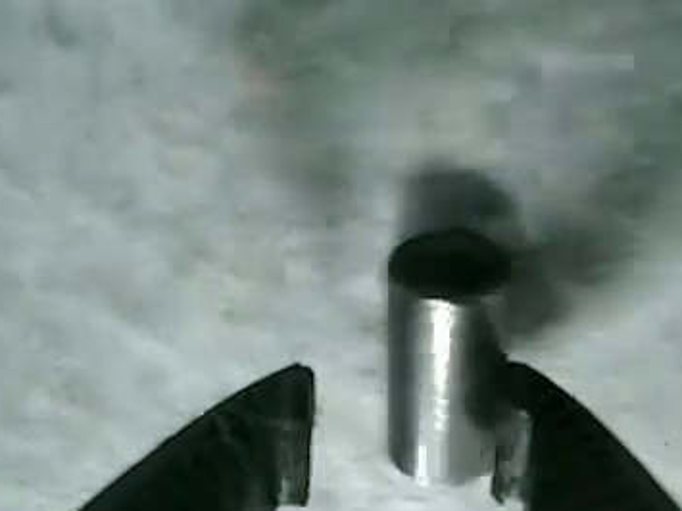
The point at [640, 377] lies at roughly 14 centimetres from the camera.
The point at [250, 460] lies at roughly 11 centimetres from the camera.
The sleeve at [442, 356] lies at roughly 12 centimetres from the camera.
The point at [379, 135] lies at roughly 13 centimetres from the camera.
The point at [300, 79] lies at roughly 13 centimetres from the camera.
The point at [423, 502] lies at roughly 16 centimetres from the camera.
